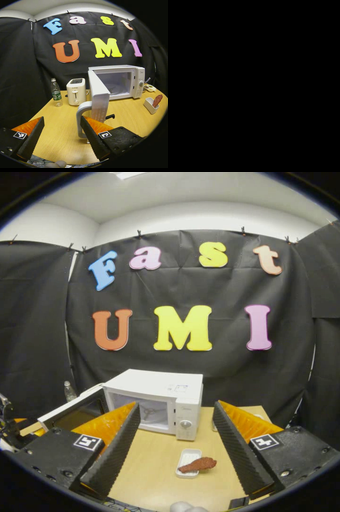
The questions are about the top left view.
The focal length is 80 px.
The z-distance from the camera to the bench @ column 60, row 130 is 26 centimeters.
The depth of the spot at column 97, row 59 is 78 centimeters.
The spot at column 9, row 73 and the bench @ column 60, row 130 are 71 centimeters apart.
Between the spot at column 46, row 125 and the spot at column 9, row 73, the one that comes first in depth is the spot at column 46, row 125.
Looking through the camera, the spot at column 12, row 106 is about 45 centimeters away.
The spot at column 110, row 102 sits 48 centimeters from the camera.
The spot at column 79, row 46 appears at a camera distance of 74 centimeters.
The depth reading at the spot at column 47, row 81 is 81 centimeters.
